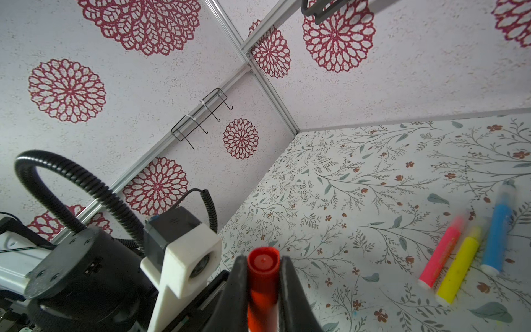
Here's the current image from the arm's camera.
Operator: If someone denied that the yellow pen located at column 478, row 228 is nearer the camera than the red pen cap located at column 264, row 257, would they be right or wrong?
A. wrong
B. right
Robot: B. right
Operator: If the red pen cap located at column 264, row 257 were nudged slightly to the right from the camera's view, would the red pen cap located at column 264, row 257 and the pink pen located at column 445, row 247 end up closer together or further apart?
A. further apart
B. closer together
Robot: B. closer together
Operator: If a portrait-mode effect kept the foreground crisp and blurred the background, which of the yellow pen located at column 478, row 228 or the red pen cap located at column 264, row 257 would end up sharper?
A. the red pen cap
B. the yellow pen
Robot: A. the red pen cap
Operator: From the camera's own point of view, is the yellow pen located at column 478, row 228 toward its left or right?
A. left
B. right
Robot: B. right
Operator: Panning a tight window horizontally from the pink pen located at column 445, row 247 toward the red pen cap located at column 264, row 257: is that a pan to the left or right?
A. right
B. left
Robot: B. left
